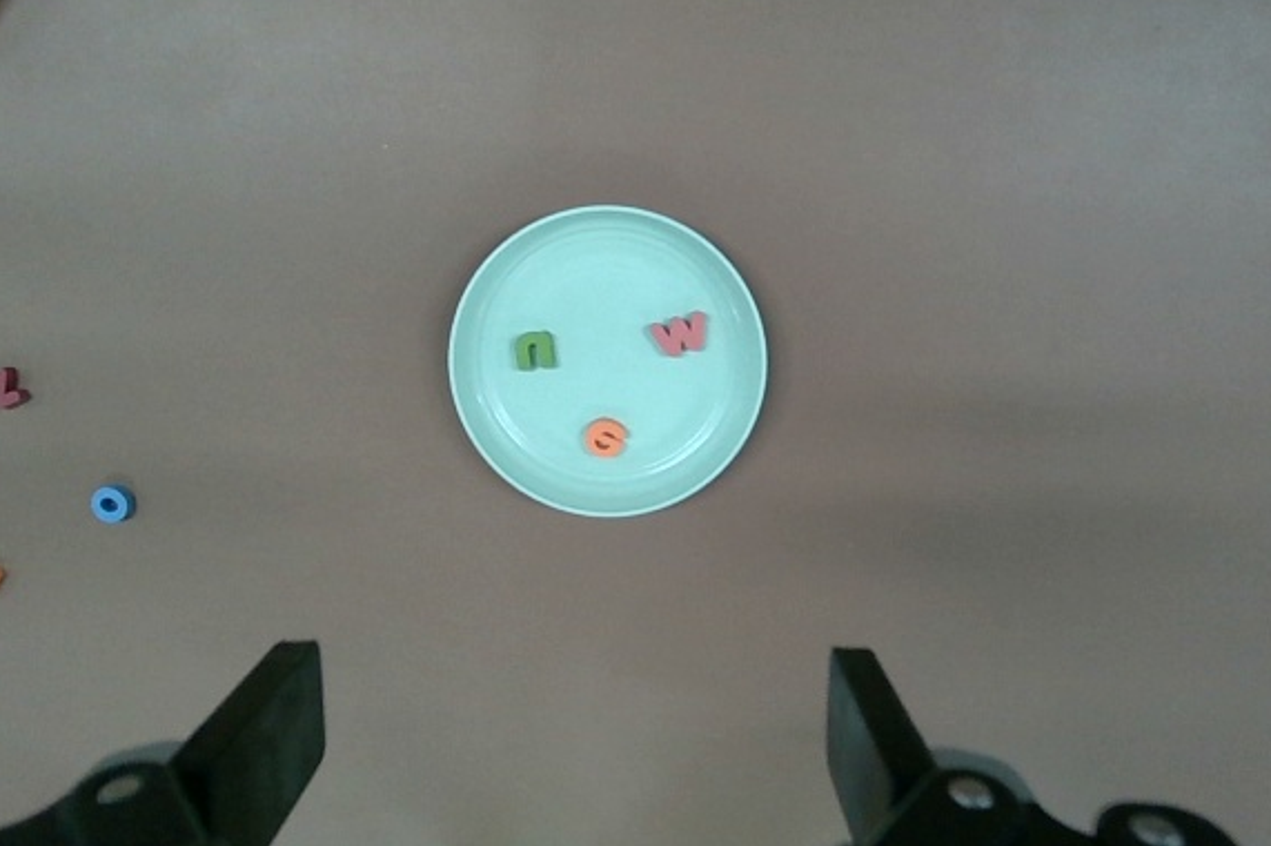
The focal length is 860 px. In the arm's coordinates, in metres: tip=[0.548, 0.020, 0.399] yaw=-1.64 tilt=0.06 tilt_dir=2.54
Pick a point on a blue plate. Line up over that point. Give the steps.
Blue plate: at (606, 359)
Where the gripper would land: (634, 345)
Gap right in the picture ≈ -0.018 m
Gap up in the picture ≈ -0.009 m
Picture right, in the arm's axes = (cos(yaw), sin(yaw)) = (cos(-1.64), sin(-1.64)) = (-0.069, -0.998)
Picture up, in the arm's axes = (-sin(yaw), cos(yaw)) = (0.998, -0.069)
Move = gap right × picture right + gap up × picture up = -0.018 × (-0.069, -0.998) + (-0.009) × (0.998, -0.069) = (-0.008, 0.019) m
New position = tip + move = (0.548, 0.020) + (-0.008, 0.019) = (0.540, 0.039) m
Length of the move = √((-0.008)² + 0.019²) = 0.021 m
Lined up already (within 0.02 m)? 0.021 ≥ 0.02, so no
